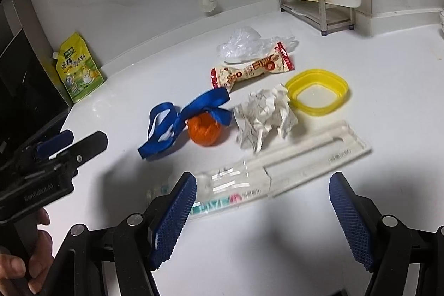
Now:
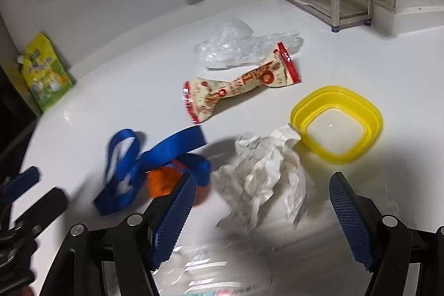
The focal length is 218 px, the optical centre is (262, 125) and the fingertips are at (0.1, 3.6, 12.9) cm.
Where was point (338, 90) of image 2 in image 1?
[320, 71]
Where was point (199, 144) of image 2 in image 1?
[225, 97]
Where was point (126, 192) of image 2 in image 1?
[168, 138]
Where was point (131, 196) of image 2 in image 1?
[172, 140]
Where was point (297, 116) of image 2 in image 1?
[289, 88]
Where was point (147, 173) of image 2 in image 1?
[186, 122]
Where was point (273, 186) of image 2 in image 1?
[271, 118]
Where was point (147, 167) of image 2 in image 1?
[186, 116]
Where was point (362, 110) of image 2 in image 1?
[336, 84]
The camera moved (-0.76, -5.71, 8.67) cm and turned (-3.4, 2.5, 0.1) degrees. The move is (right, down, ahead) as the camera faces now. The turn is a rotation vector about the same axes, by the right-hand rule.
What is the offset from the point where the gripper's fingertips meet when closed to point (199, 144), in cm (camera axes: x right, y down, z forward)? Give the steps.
Match in image 1: (225, 97)
Lens distortion: small
With the camera's turn undone = (225, 97) rotated by (3.4, -2.5, -0.1) degrees = (215, 84)
Shift in y = 84 - 144 = -60 px
Pixels from centre = 84 - 125 = -41 px
Depth = (focal length * move down - pixels from centre * move ahead) / shift = (218 * (-5.71) - (-41) * 8.67) / (-60) = (-1244.78 - (-355.47)) / (-60) = -889.31 / (-60) = 14.8 cm
Right of the camera ~ -4.5 cm
Down from the camera ~ 1.4 cm
Offset = (right, down, depth) - fingertips = (-4.5, 1.4, 14.8) - (0.1, 3.6, 12.9) = (-4.6, -2.2, 1.9) cm
Between the fingers? no
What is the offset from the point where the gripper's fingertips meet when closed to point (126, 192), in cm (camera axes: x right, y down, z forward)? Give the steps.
Match in image 1: (168, 138)
Lens distortion: too large to triangulate
Estimated depth ~ 15.3 cm
Right of the camera ~ -11.6 cm
Down from the camera ~ 5.7 cm
Offset = (right, down, depth) - fingertips = (-11.6, 5.7, 15.3) - (0.1, 3.6, 12.9) = (-11.7, 2.1, 2.4) cm
Between the fingers? no
